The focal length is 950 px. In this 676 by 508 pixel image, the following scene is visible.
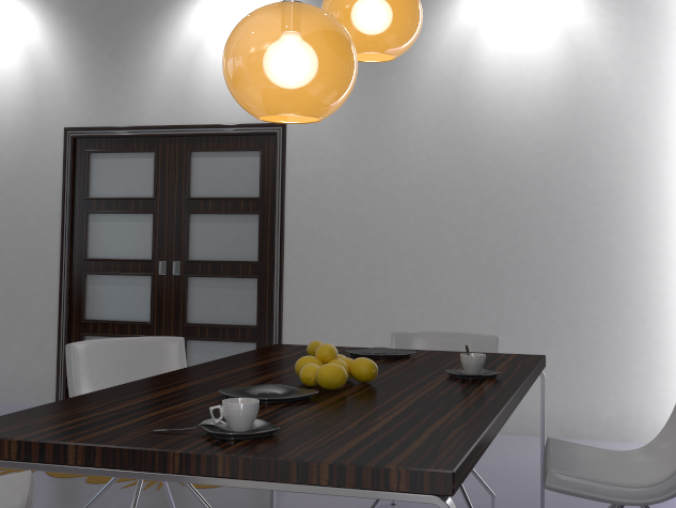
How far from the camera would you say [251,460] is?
188 cm

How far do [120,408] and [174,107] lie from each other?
4.72 metres

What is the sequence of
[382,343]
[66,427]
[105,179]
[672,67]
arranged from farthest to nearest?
[105,179] > [382,343] > [672,67] > [66,427]

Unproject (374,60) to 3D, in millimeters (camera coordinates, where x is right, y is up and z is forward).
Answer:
(131, 696, 3374)

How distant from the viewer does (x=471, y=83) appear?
623 cm

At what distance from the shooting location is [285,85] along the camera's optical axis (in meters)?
2.34

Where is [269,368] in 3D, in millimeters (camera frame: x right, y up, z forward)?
(-228, -382, 3223)

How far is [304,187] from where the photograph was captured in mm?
6574

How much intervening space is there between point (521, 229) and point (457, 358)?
9.00 feet

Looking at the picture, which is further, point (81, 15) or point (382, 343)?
point (81, 15)

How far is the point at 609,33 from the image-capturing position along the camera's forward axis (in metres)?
5.97

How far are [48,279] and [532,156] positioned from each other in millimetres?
3670

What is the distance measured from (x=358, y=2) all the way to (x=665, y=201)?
3.44 metres

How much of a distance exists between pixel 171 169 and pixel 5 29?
1.78m

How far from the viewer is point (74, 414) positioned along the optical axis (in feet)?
7.62

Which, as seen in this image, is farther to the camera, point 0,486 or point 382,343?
point 382,343

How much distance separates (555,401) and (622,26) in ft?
8.01

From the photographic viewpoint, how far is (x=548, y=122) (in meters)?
6.08

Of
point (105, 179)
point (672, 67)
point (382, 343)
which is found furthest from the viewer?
point (105, 179)

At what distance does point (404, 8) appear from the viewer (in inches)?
123

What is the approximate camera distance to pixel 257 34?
2.34 metres

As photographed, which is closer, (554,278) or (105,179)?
(554,278)

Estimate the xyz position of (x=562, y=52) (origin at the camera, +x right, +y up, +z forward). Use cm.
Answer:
(146, 131, 605)
